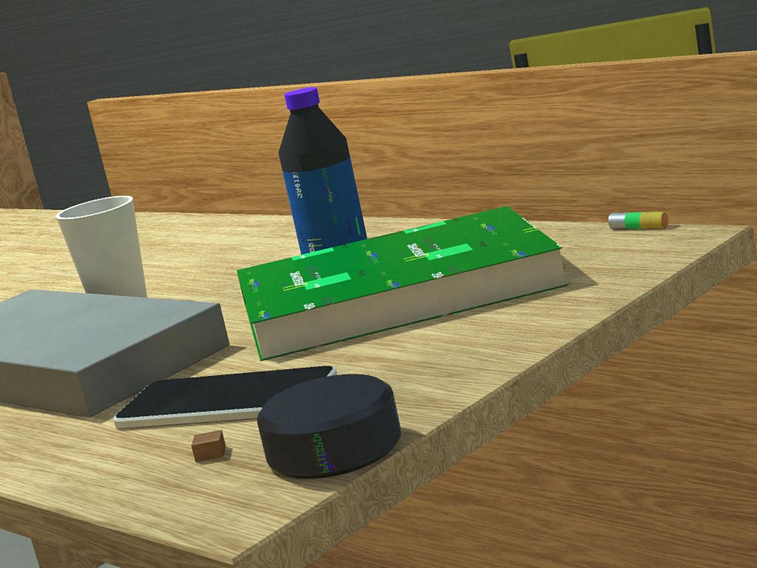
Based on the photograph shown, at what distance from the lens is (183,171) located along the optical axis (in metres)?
1.95

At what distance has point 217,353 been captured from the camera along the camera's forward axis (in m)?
1.08

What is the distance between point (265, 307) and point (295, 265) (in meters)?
0.11

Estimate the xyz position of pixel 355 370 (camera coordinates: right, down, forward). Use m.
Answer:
(-0.017, 0.062, 0.976)

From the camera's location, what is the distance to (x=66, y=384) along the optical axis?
1.00 m

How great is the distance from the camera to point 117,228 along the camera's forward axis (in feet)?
3.93

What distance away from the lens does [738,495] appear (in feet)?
4.88

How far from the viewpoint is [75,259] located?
121.1cm

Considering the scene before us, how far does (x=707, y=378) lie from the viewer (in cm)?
146.2

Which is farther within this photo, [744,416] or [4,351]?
[744,416]

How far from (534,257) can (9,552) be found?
2232 millimetres

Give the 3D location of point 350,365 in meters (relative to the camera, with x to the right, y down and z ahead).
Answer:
(-0.020, 0.059, 0.987)

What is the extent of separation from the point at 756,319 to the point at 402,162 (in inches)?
18.86

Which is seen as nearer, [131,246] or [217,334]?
[217,334]

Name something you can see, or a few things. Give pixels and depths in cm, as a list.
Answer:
- can (329, 426): 79.4 cm
- cup (105, 246): 119.6 cm

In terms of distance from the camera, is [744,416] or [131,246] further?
[744,416]

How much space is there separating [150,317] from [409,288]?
208 mm

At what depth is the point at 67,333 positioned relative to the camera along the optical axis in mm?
1082
